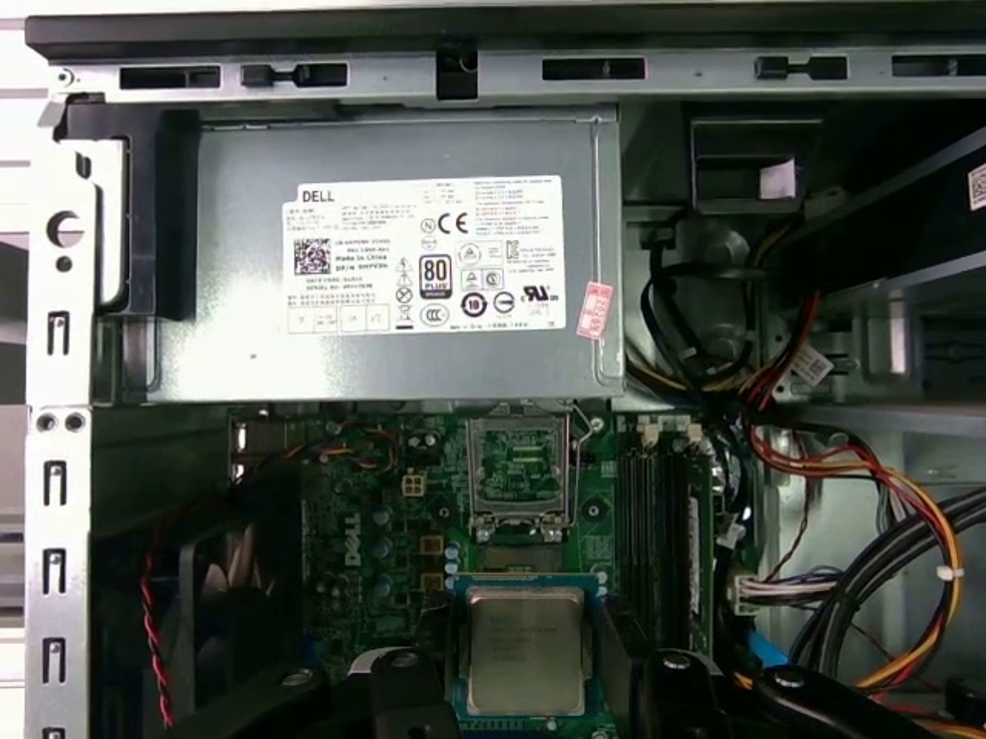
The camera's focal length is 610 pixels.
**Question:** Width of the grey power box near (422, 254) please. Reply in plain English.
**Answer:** Something like 0.08 metres.

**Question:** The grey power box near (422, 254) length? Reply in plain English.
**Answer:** Around 0.12 metres long.

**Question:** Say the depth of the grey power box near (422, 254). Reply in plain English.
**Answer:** 0.17 metres.

